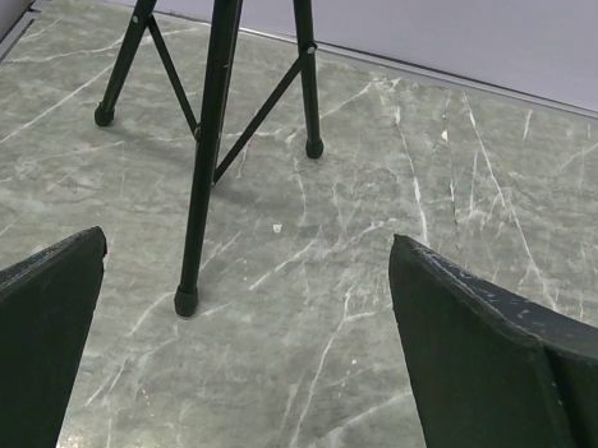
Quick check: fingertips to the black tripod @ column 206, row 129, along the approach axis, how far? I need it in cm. About 14 centimeters along the axis.
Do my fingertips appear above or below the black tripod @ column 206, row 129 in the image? In the image, the fingertips are below the black tripod @ column 206, row 129.
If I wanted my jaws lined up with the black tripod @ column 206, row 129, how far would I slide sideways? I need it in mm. That's 33 millimeters left.
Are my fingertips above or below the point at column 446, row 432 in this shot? The fingertips appear above the point at column 446, row 432 in the shot.
